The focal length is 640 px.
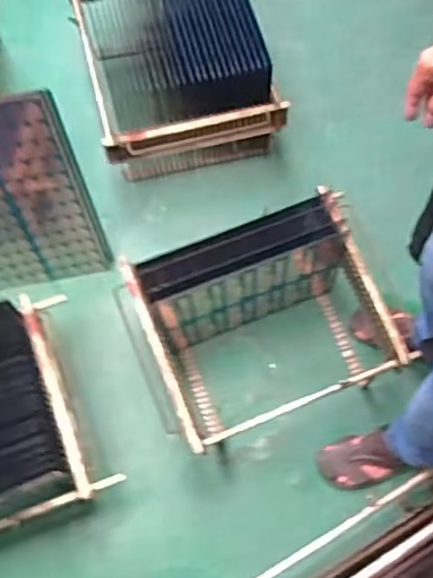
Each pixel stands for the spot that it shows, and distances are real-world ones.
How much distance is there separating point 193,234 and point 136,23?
579mm

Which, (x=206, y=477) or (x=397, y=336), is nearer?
(x=397, y=336)

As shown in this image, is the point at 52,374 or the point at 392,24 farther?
the point at 392,24

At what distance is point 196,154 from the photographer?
168.1cm

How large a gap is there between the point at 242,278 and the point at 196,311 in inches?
5.25

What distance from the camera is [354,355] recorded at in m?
1.461

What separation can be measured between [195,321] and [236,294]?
124 millimetres

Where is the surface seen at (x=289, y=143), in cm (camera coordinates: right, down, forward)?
(19.6, -38.5, 171.5)

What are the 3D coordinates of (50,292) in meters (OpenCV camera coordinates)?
(-0.405, 0.010, 1.611)

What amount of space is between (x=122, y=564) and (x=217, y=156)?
3.297 feet

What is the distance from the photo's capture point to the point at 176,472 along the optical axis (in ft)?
4.612

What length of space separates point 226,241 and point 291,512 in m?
0.601

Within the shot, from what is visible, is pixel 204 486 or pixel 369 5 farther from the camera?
pixel 369 5

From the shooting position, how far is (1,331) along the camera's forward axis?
123.7cm

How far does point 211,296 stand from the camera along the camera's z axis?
4.139ft

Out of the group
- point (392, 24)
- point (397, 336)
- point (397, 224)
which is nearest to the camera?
point (397, 336)

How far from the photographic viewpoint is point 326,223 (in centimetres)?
128.3

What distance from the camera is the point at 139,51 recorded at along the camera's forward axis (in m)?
1.767

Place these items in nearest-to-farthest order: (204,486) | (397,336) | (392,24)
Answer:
(397,336) → (204,486) → (392,24)

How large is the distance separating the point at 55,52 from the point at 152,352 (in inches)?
39.89

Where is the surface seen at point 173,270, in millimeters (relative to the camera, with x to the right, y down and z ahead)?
(-80, -33, 1228)

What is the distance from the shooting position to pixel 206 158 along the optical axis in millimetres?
1692

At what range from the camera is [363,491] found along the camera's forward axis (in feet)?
4.442
